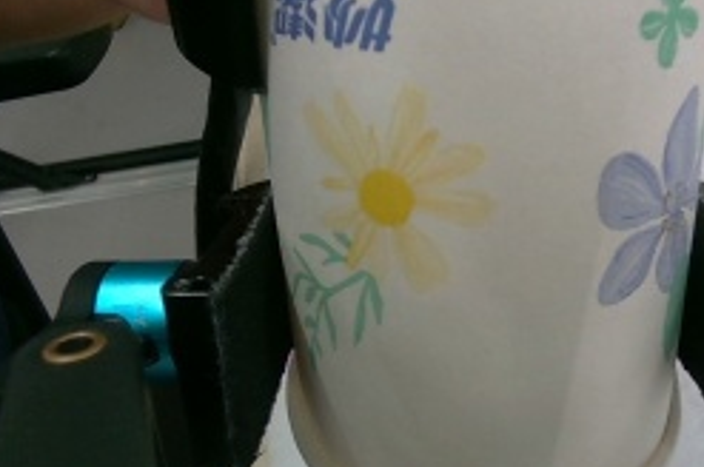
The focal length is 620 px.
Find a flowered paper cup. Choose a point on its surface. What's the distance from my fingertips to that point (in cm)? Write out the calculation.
Where the fingertips would meet: at (475, 303), depth: about 11.2 cm
Flowered paper cup: at (491, 44), depth: about 6.5 cm
Ahead = object depth - fingertip depth = 6.5 - 11.2 = -4.7 cm
Right of the fingertips: about -0.2 cm
Down from the fingertips: about -3.1 cm
Distance = sqrt(ahead^2 + right^2 + down^2) = sqrt((-4.7)^2 + (-0.2)^2 + (-3.1)^2) = 5.6 cm
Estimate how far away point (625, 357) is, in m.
0.084
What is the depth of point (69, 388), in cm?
6.3
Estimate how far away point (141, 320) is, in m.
0.079
